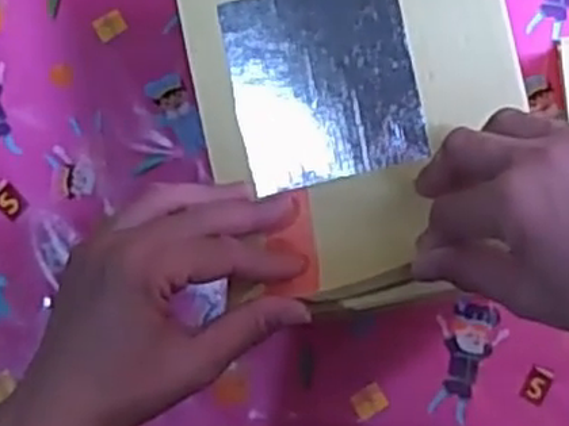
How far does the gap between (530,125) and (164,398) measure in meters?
0.195

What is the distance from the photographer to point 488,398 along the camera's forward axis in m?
0.585

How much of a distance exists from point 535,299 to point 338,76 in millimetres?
151

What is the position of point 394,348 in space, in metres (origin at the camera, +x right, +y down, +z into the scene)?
(0.073, 0.088, 0.601)

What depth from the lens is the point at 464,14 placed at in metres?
0.441

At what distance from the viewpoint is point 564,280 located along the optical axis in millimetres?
347

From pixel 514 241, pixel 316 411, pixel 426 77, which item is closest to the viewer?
pixel 514 241

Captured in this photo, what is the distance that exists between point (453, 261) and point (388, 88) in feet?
0.320

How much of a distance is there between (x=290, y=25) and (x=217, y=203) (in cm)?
9.9

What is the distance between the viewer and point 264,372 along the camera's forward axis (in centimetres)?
61.3

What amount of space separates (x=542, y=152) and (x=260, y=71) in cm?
16.1

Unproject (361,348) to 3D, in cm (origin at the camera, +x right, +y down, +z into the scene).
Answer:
(5.1, 8.9, 60.6)

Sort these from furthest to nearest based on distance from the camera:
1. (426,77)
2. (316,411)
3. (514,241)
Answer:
(316,411) → (426,77) → (514,241)

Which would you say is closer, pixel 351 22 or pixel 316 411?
pixel 351 22

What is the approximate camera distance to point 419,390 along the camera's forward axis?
593 mm

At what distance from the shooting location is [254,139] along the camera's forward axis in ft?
1.509

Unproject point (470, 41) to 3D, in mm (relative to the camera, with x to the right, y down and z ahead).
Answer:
(92, -84, 441)

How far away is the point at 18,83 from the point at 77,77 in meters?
0.043

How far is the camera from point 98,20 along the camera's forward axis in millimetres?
644

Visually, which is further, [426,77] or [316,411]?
[316,411]

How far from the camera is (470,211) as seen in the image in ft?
1.226

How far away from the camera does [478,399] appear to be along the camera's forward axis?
0.586 m

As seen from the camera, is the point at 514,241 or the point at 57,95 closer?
the point at 514,241
